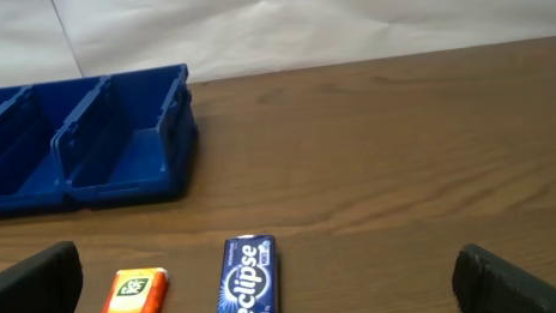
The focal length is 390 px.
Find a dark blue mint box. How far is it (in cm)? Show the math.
Pixel: (247, 301)
Edges: (221, 285), (277, 285)
Span in pixels = 277 − 221 = 56 px
True span ≈ 3.8 cm
Depth = focal length × true span / span in pixels = 390 × 3.8 / 56 = 26.5 cm
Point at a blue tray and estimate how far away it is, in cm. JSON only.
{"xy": [40, 145], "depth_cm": 47.3}
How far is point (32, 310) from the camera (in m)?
0.08
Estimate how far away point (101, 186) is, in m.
0.36
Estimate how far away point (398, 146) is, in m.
0.42
